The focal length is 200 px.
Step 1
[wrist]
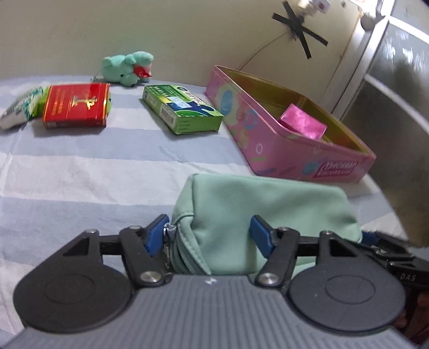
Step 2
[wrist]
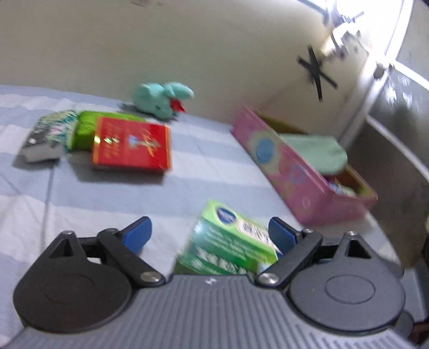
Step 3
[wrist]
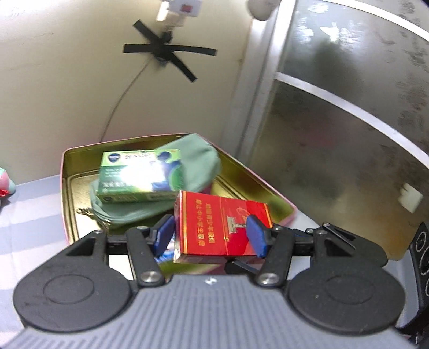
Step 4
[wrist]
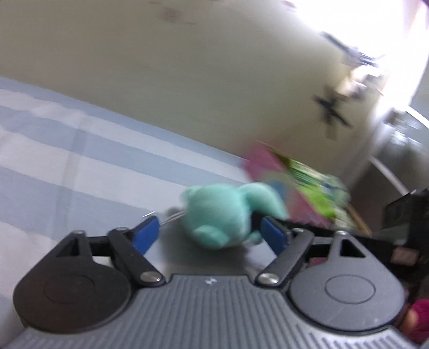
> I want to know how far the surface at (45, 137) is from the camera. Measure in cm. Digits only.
18.9
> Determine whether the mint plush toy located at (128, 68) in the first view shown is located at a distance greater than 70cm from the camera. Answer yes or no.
no
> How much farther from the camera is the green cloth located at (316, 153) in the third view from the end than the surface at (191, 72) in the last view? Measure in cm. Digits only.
5.8
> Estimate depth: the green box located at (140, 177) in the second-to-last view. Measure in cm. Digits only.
27.1
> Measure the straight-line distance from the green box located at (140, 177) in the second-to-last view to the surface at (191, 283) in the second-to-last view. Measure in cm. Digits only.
23.5
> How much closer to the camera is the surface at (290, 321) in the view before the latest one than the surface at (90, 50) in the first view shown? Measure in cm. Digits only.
26.9
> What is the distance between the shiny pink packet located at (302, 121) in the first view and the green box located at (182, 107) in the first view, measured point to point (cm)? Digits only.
26.8
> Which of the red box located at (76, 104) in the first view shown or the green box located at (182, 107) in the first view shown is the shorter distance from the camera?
red box
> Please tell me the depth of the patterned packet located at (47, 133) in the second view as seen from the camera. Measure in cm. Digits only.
15.3
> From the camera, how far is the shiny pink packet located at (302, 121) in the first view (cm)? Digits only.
38.6
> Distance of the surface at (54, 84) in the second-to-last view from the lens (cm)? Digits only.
25.0
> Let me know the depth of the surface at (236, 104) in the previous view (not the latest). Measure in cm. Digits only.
57.0
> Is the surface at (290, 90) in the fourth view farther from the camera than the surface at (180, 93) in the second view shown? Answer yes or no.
yes
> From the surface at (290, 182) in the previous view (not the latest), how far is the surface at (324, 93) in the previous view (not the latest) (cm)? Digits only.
27.3
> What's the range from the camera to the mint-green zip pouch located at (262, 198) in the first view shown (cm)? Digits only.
15.6
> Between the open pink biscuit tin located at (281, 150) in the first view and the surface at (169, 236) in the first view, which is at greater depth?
open pink biscuit tin located at (281, 150) in the first view
